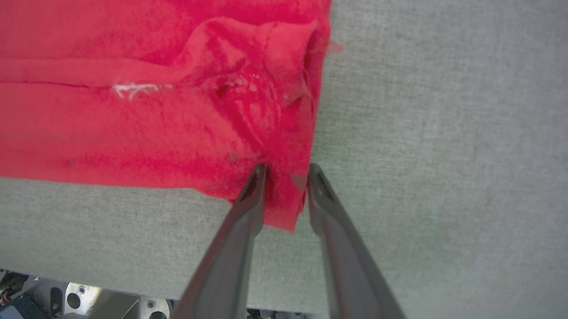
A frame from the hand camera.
Does the point at 112,239 fall at a range of less than 20 centimetres from the camera? Yes or no? -> Yes
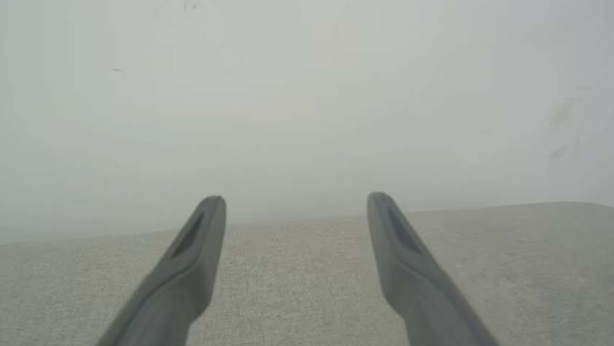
Does the point at 460,176 fall at a range of less than 100 centimetres from the camera? Yes or no? -> Yes
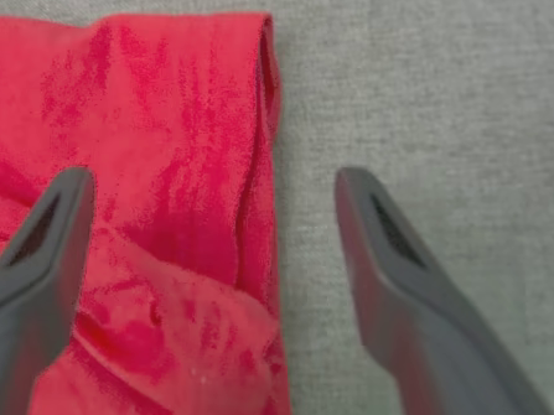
Does the point at 274,249 fall at a range of less than 6 centimetres from the camera? Yes or no? -> No
